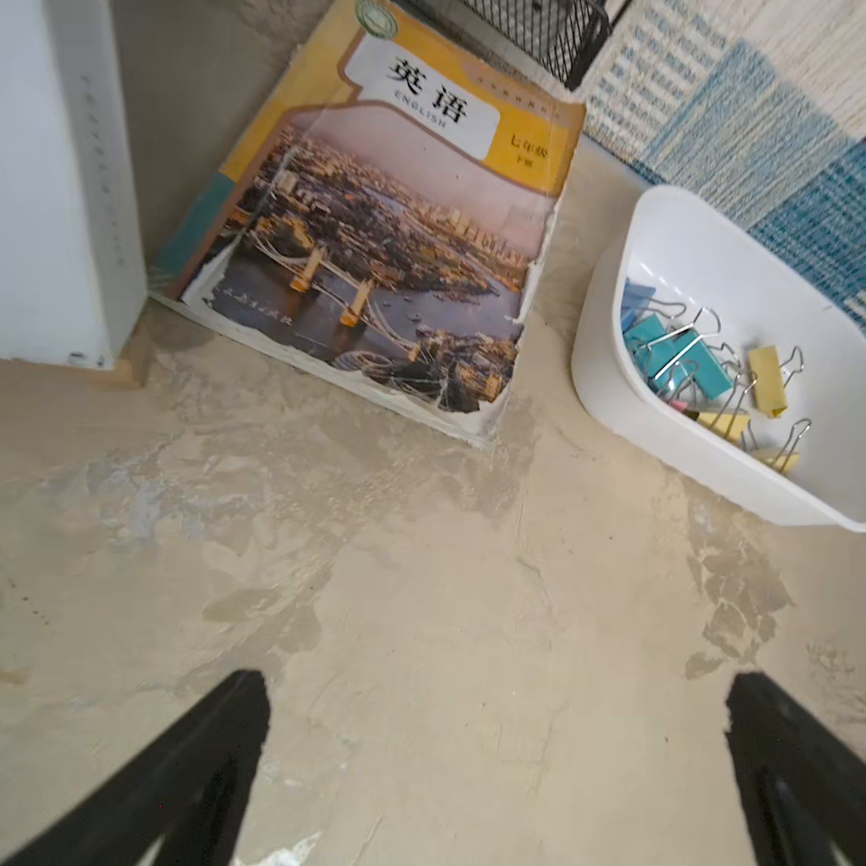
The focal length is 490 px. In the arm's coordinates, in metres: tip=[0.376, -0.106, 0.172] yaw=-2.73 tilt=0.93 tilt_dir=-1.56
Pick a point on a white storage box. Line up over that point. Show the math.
White storage box: at (681, 250)
Where the gripper would land: (350, 652)
Error right in the image ≈ 0.193 m
Error up in the image ≈ 0.241 m
Image right, in the arm's axes = (cos(yaw), sin(yaw)) = (cos(-2.73), sin(-2.73)) = (-0.916, -0.400)
Image up, in the arm's axes = (-sin(yaw), cos(yaw)) = (0.400, -0.916)
Move = error right × image right + error up × image up = 0.193 × (-0.916, -0.400) + 0.241 × (0.400, -0.916) = (-0.080, -0.298) m
Target = tip + move = (0.376, -0.106) + (-0.080, -0.298) = (0.296, -0.404) m
Length of the move = √((-0.080)² + (-0.298)²) = 0.309 m
Already lined up (within 0.02 m)? 0.309 ≥ 0.02, so no
